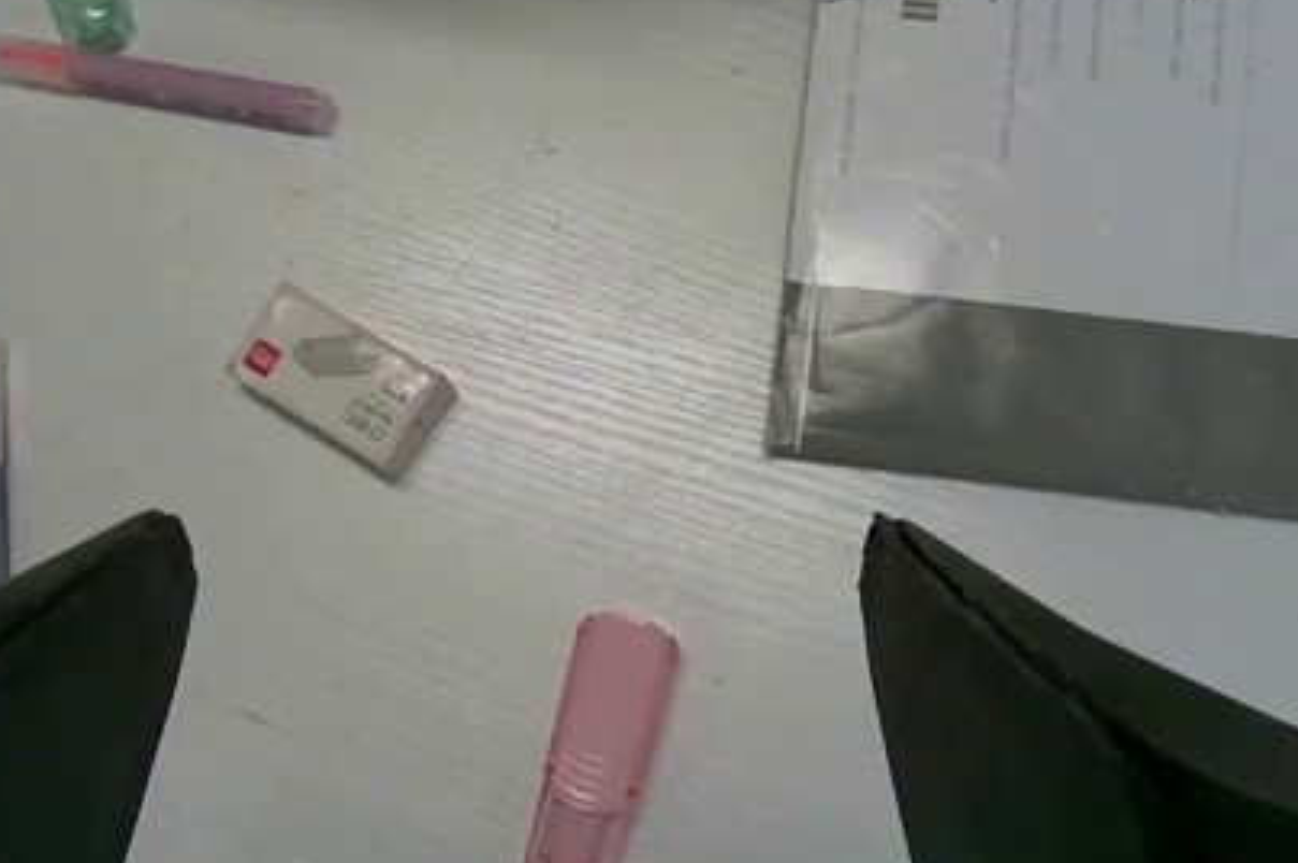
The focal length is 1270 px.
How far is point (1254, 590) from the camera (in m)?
0.321
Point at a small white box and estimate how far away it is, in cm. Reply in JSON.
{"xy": [307, 359], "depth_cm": 34.2}
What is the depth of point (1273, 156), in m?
0.330
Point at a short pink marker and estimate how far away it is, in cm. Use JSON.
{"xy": [616, 687], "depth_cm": 32.3}
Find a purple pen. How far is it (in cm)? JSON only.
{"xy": [1, 59], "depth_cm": 38.3}
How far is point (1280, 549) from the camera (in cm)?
32.2
